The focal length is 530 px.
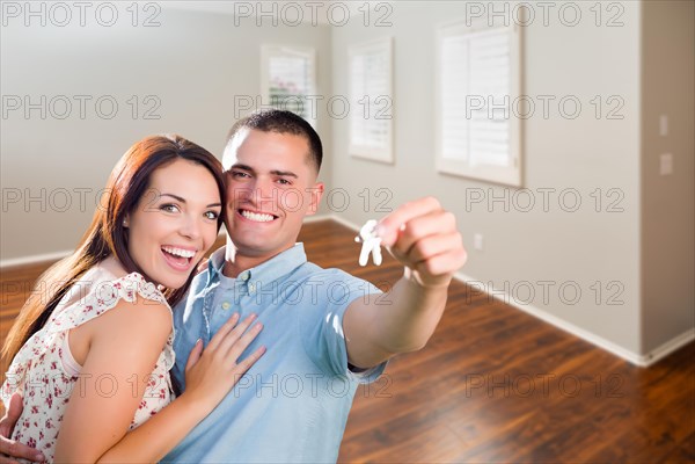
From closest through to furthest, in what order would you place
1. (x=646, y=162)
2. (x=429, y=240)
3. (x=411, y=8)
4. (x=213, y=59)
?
1. (x=429, y=240)
2. (x=646, y=162)
3. (x=411, y=8)
4. (x=213, y=59)

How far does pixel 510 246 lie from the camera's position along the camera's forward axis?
3.81m

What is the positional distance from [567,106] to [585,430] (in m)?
1.88

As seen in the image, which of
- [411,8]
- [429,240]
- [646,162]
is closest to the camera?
[429,240]

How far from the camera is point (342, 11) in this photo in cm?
609

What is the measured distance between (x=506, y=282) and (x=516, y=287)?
108 millimetres

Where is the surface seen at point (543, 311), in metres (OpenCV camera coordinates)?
(1.30, 0.53, 3.55)

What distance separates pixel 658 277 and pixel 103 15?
521cm

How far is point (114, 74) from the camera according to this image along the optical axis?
5.29 m

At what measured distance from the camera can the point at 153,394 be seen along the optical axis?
923 millimetres

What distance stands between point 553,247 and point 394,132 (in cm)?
229

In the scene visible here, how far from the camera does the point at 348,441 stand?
2279mm

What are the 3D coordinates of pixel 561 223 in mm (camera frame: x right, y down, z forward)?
(1337, -54, 3342)

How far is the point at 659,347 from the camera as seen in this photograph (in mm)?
3010

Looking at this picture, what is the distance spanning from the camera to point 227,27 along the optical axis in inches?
231

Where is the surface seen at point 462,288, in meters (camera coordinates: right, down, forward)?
(0.90, 0.44, 4.18)

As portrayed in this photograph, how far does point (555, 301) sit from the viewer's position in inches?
136

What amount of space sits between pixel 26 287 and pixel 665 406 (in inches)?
180

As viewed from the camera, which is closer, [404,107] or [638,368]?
[638,368]

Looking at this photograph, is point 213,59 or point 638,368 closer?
point 638,368

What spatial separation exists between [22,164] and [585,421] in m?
5.02

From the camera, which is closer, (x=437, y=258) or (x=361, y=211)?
(x=437, y=258)

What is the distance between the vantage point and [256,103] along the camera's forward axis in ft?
20.1
